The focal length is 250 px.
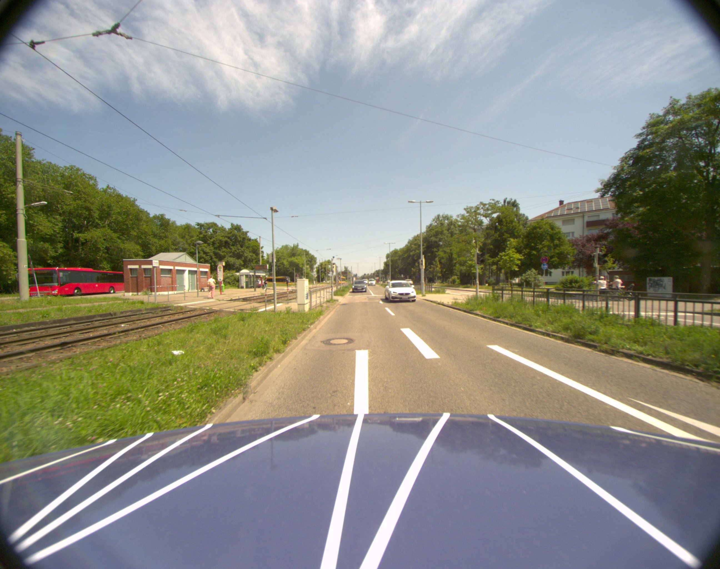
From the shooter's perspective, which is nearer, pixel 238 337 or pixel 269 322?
pixel 238 337

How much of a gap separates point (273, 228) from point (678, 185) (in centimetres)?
2901

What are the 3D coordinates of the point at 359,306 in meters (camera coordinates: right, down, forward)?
(-0.12, 1.22, 15.82)

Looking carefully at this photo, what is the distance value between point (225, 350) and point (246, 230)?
6465 cm

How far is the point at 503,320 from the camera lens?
795 centimetres

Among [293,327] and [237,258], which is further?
[237,258]

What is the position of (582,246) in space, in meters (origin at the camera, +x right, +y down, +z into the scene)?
(33.02, -6.10, 37.67)

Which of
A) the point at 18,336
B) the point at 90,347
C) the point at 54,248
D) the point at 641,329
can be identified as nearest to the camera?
the point at 641,329

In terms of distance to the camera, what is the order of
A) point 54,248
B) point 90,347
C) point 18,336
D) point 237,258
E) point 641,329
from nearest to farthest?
point 641,329
point 90,347
point 18,336
point 54,248
point 237,258

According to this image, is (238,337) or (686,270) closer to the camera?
(238,337)

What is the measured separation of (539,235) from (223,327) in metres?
42.5

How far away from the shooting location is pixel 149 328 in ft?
26.9

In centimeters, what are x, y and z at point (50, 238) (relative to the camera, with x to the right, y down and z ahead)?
(-5074, -796, 4128)

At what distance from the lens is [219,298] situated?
19617mm

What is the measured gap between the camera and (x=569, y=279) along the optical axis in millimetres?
25736

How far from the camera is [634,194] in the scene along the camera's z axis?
52.4 feet

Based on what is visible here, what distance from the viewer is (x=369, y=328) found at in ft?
28.4

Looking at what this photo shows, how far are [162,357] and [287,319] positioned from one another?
4.50 m

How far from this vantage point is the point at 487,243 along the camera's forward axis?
144ft

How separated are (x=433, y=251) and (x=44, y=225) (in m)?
72.5

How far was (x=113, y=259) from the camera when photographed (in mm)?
49129

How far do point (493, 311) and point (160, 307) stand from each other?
641 inches

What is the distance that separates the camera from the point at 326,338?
7.35 meters
